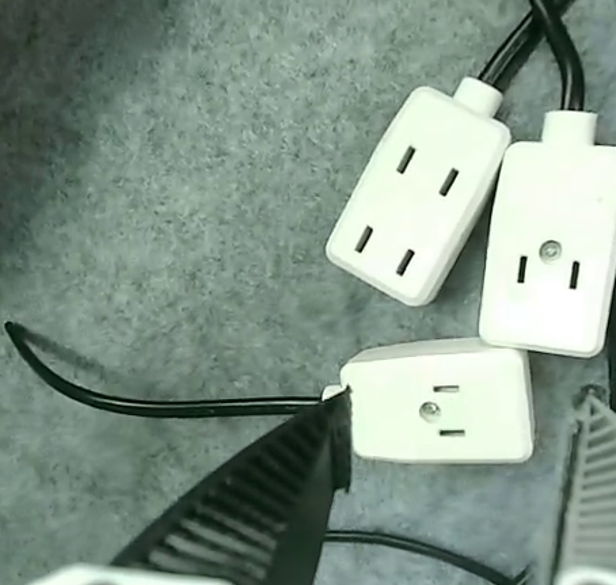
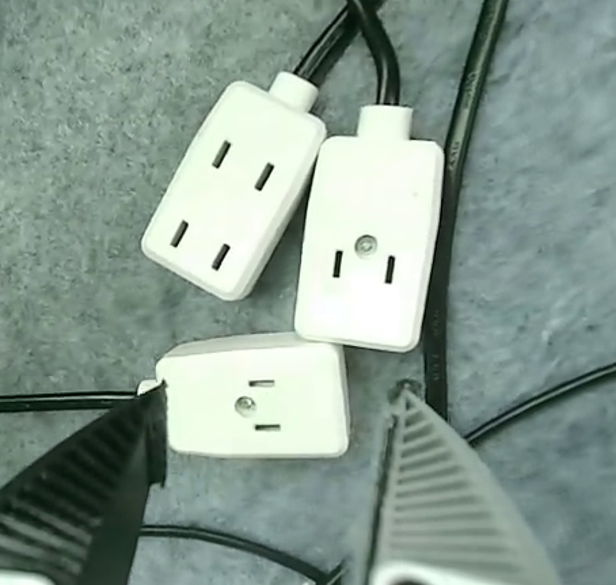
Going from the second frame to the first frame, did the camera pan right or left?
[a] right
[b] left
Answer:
b
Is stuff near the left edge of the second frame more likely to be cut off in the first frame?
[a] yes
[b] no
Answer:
b
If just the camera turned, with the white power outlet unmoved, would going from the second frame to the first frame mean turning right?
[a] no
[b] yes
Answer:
a
